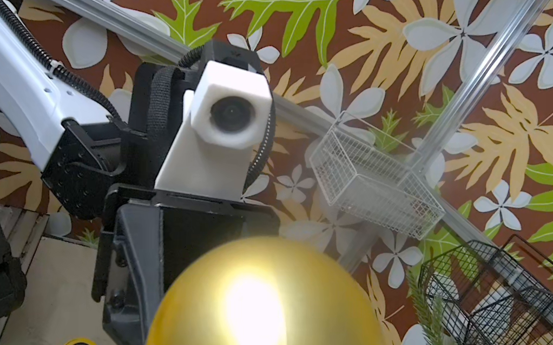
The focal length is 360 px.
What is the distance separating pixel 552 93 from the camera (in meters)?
0.716

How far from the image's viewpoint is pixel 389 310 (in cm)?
87.9

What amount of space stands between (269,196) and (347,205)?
0.706 ft

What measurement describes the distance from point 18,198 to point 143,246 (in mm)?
681

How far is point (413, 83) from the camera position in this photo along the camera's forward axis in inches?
32.28

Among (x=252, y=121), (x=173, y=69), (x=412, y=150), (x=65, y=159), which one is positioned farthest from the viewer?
(x=412, y=150)

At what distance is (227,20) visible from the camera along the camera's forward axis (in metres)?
0.634

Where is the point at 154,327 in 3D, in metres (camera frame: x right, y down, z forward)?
(-0.026, 0.031, 0.076)

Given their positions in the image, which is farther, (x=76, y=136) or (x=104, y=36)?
(x=104, y=36)

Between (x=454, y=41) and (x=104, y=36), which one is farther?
(x=454, y=41)

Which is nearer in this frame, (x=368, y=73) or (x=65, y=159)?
(x=65, y=159)

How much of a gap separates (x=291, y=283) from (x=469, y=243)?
2.525ft

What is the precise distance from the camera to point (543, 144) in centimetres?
70.2

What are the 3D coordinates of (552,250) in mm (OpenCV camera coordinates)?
(464, 124, 638)

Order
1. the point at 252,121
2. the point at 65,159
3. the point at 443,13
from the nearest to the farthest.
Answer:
the point at 252,121, the point at 65,159, the point at 443,13

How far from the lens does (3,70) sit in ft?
0.983

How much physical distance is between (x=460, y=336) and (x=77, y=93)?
606 mm

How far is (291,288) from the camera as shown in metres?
0.074

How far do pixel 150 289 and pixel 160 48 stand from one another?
20.82 inches

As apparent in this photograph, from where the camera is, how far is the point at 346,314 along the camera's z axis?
0.244ft

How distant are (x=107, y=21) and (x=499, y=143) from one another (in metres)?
0.772

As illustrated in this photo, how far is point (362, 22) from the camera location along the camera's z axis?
71.5cm

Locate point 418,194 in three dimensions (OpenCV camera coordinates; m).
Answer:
(0.323, 0.048, 0.854)
